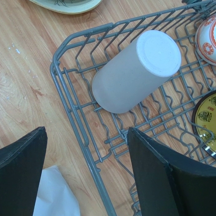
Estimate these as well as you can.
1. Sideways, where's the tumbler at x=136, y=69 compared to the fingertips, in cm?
right 5.6 cm
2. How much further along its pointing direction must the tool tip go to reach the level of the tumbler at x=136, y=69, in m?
0.100 m
